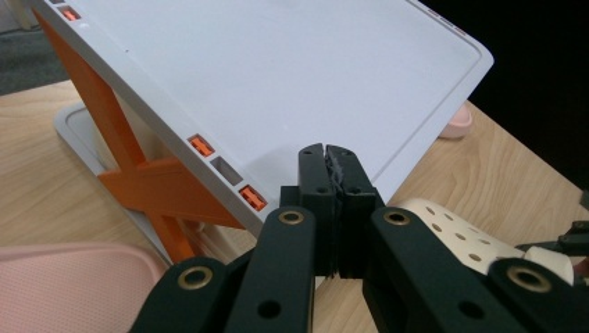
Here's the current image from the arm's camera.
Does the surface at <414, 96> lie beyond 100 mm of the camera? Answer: Yes.
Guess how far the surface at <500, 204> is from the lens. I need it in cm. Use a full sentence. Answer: The surface at <500, 204> appears at a camera distance of 40.4 cm.
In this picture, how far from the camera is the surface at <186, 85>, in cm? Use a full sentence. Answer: The surface at <186, 85> has a depth from the camera of 12.4 cm.
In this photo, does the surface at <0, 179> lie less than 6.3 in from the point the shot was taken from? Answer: No.
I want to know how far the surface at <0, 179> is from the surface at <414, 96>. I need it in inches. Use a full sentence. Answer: The direct distance between the surface at <0, 179> and the surface at <414, 96> works out to 12.4 in.
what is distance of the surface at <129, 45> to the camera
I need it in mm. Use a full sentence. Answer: The z-distance from the camera to the surface at <129, 45> is 127 mm.
